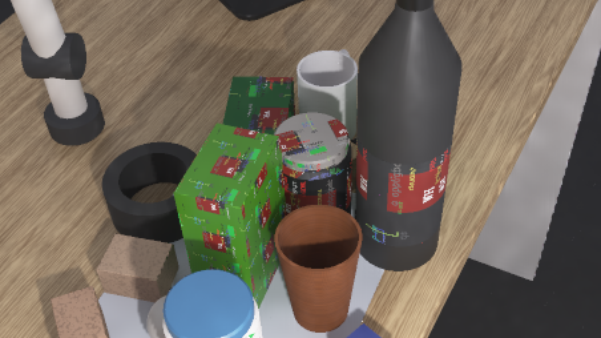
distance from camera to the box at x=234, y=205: 698 millimeters
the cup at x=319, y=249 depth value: 790 millimeters
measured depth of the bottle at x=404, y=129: 701 millimeters
